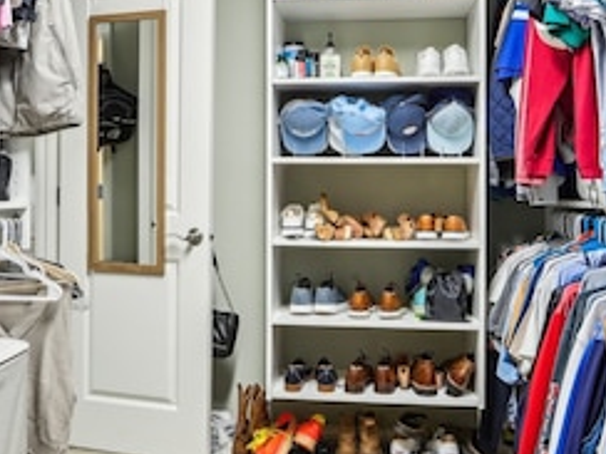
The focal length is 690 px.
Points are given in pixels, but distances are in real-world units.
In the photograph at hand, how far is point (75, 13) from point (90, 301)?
1.21 metres

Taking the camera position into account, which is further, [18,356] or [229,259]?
[229,259]

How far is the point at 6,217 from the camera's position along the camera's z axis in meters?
2.28

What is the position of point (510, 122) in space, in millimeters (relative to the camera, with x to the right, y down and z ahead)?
(731, -376, 2465)

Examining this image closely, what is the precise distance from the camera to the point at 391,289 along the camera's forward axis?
9.72 feet

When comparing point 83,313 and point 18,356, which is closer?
point 18,356

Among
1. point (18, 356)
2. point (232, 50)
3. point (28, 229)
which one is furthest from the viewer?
point (232, 50)

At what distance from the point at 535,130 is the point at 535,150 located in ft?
0.19

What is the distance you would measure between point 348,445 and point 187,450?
640 millimetres

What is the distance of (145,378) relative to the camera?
9.25 ft

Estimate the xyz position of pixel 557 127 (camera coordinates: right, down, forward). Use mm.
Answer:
(733, -292, 2015)

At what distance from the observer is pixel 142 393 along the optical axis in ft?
9.26

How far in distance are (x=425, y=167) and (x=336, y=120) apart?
0.51 metres

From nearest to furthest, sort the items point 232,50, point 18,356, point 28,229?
point 18,356, point 28,229, point 232,50

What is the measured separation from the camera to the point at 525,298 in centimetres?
215

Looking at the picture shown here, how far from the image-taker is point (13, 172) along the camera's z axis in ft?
7.42

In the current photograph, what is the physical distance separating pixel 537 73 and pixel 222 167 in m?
1.55

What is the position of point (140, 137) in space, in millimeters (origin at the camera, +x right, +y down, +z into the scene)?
(-690, -381, 2851)

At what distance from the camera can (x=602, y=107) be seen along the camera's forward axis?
1633 millimetres

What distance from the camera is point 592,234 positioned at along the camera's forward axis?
7.18ft

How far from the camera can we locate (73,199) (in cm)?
286

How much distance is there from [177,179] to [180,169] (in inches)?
1.6

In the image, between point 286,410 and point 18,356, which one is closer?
point 18,356
